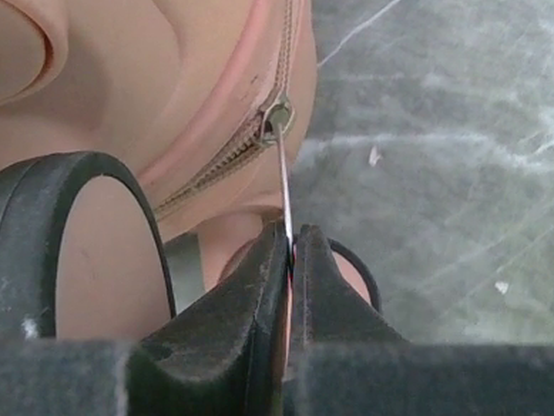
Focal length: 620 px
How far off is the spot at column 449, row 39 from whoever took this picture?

roughly 0.276 m

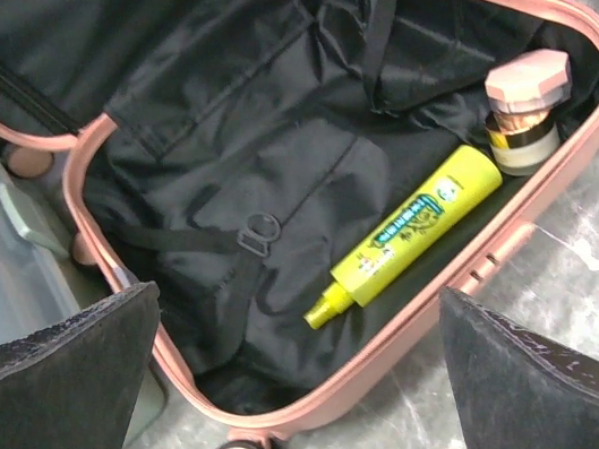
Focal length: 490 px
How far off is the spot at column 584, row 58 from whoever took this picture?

roughly 0.374 m

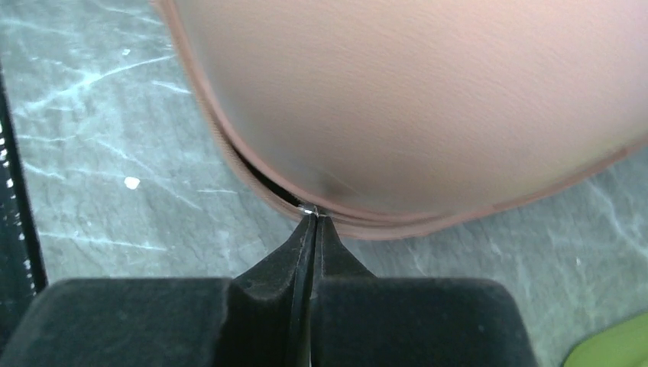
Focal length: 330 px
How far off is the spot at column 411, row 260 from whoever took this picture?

roughly 0.283 m

